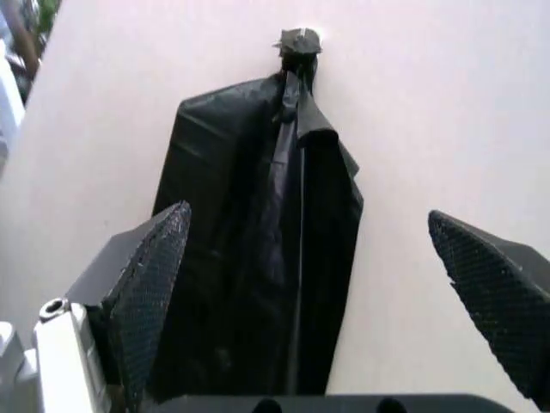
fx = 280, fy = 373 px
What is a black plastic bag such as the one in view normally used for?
It is normally used for collecting and disposing of rubbish.
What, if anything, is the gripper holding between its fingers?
Nothing; the gripper is open
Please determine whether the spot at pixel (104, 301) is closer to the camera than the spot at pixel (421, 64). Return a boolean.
True
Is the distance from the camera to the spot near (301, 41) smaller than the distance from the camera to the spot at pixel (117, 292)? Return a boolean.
False
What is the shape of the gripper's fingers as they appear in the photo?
Tapered, like wedges
